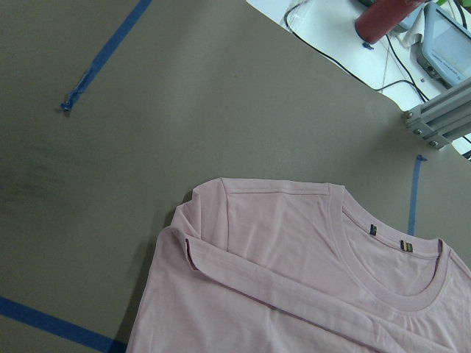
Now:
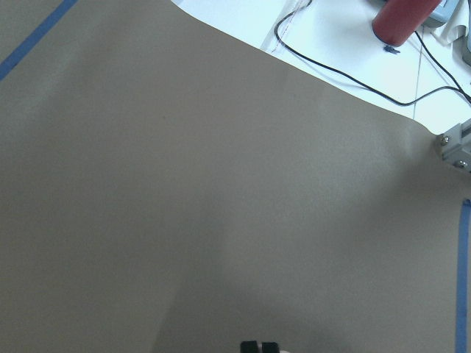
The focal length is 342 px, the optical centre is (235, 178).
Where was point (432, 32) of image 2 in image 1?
[397, 36]
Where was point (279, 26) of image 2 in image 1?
[288, 15]
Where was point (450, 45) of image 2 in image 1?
[408, 48]
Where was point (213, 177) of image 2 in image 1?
[268, 121]
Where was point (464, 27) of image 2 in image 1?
[420, 35]
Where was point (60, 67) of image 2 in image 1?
[164, 28]
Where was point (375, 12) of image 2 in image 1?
[358, 13]
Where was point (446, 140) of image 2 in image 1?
[410, 114]
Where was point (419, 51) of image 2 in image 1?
[387, 50]
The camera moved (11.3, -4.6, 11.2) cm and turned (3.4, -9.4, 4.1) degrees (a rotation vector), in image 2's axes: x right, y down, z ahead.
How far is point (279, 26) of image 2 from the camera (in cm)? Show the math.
Same point in image 1: (288, 15)
Lens distortion: small
Corrected for the turn = (288, 15) rotated by (-3.4, 9.4, -4.1) degrees = (334, 28)
Shift in x = 334 - 279 = 55 px
Pixels from centre = 334 - 235 = 99 px
Depth = (focal length × move right - pixels from centre × move ahead) / shift = (342 × 11.3 - 99 × 11.2) / 55 = (3864.6 - 1108.8) / 55 = 2755.8 / 55 = 50.1 cm
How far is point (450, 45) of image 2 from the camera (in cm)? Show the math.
Same point in image 1: (408, 48)
Lens distortion: small
Corrected for the turn = (408, 48) rotated by (-3.4, 9.4, -4.1) degrees = (470, 44)
Shift in x = 470 - 450 = 20 px
Pixels from centre = 470 - 235 = 235 px
Depth = (focal length × move right - pixels from centre × move ahead) / shift = (342 × 11.3 - 235 × 11.2) / 20 = (3864.6 - 2632) / 20 = 1232.6 / 20 = 61.6 cm
